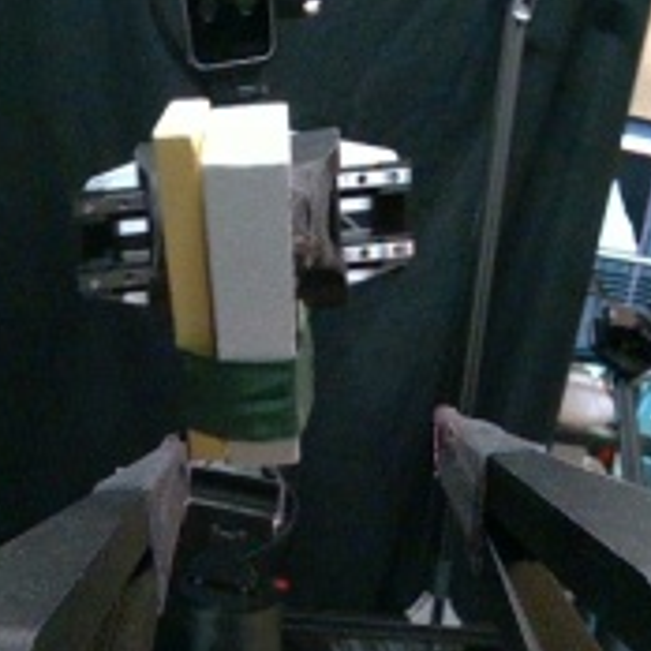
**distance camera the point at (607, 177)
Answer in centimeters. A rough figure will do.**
about 82 cm

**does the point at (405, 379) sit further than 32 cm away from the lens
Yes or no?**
yes

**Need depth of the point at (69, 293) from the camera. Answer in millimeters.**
about 684 mm

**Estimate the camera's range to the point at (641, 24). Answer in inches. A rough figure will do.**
about 31 in

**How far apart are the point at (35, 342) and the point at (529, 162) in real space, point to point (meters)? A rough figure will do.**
about 0.66 m

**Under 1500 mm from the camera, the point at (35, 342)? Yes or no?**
yes

